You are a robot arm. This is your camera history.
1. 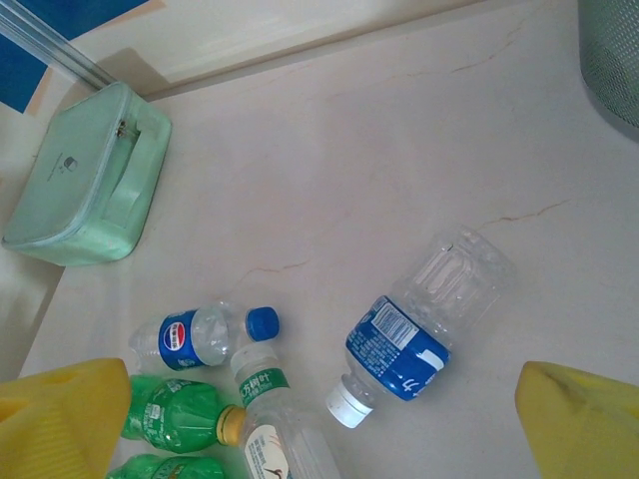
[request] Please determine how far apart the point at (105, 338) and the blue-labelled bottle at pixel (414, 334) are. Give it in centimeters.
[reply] 44
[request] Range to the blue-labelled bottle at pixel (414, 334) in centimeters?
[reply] 25
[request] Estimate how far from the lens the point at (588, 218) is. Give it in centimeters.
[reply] 28
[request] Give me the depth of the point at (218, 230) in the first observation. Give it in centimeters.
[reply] 48
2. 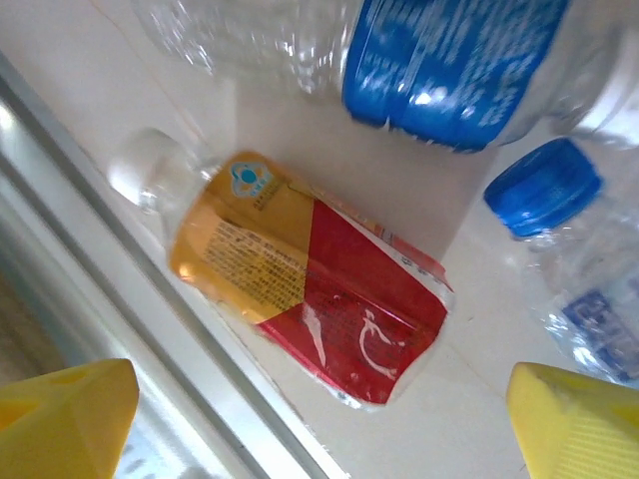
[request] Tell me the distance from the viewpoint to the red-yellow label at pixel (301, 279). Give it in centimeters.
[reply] 12
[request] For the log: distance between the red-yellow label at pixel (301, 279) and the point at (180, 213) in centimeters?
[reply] 5
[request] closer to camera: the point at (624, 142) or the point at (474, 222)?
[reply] point at (624, 142)
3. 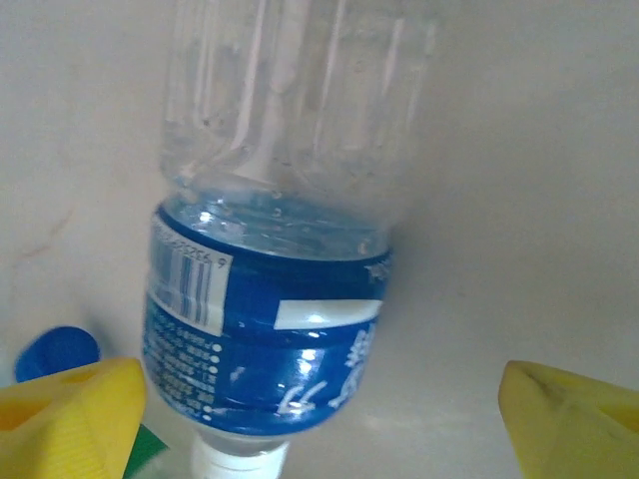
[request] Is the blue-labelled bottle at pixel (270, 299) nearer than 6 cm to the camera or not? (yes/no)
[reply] No.
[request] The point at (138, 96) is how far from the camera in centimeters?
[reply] 16
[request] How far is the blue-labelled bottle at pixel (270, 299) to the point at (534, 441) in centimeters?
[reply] 6
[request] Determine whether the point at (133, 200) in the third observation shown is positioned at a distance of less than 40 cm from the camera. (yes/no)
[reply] Yes.
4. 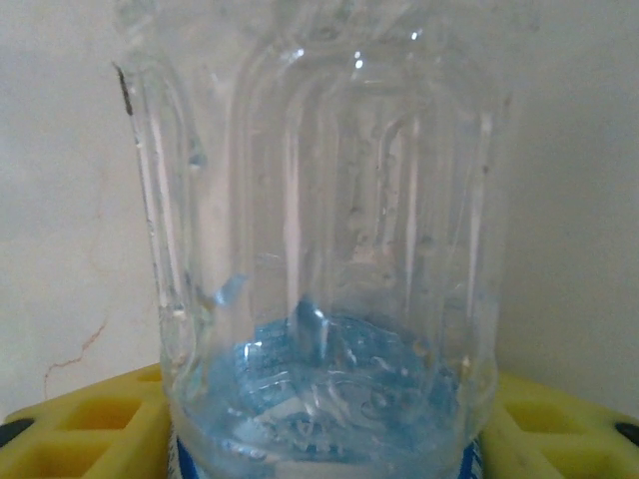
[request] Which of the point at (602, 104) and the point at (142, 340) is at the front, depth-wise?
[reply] point at (602, 104)
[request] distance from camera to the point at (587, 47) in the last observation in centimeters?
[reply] 7
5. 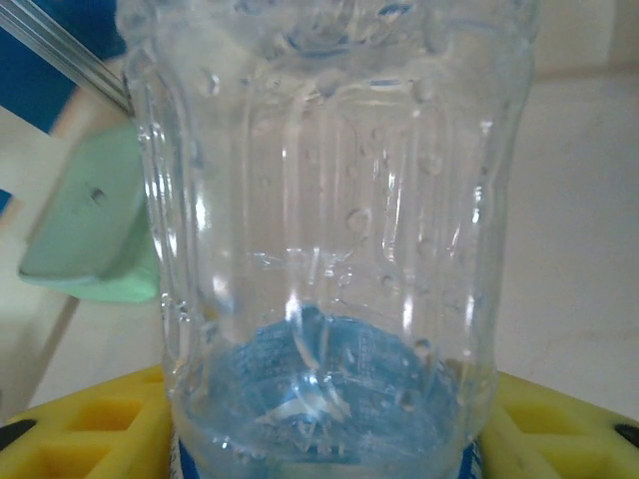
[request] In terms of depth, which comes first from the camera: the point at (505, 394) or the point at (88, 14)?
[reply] point at (505, 394)
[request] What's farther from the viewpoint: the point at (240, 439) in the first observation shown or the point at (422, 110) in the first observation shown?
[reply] point at (422, 110) in the first observation shown
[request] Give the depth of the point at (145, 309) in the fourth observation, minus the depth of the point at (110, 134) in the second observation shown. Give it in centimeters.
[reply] -4
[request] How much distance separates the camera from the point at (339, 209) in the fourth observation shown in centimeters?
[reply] 10
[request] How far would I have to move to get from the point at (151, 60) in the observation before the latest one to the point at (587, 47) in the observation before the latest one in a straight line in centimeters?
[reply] 12
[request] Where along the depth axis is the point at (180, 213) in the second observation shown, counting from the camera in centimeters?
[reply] 14
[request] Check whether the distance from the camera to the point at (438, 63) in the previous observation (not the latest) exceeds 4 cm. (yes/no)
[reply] Yes.
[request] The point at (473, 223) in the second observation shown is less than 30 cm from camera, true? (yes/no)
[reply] Yes.
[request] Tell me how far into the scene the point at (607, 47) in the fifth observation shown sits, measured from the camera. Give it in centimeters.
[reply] 37
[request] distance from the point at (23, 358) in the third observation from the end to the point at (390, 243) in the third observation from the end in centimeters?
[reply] 17
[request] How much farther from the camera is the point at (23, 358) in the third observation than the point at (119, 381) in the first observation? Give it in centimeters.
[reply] 8
